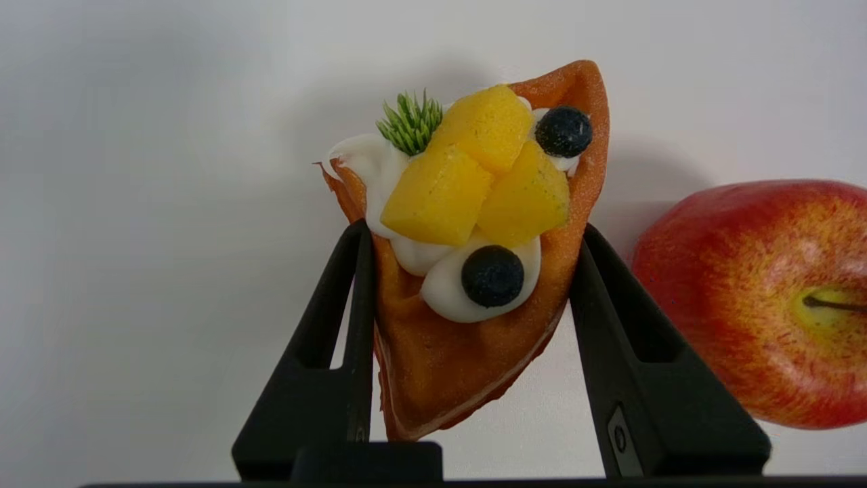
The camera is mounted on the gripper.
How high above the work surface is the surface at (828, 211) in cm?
6.6
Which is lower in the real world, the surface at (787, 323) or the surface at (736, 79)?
surface at (736, 79)
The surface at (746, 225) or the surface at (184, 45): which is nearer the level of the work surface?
surface at (184, 45)
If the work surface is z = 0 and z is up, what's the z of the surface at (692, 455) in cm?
11.3
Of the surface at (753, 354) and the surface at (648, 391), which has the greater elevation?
surface at (648, 391)
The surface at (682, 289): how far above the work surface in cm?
5.0
